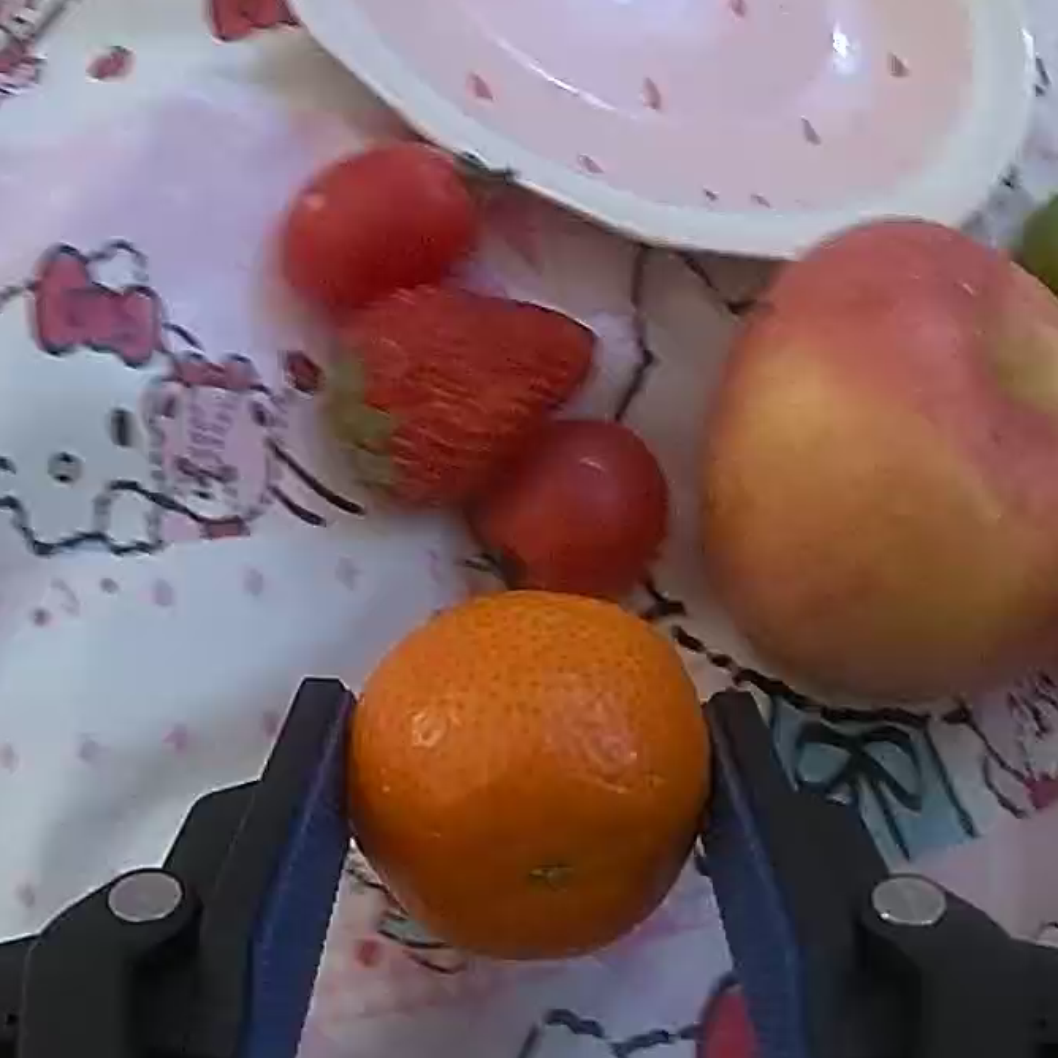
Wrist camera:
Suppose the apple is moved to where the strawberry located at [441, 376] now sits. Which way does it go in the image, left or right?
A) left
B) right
A
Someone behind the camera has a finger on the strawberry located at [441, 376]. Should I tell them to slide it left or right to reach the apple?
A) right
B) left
A
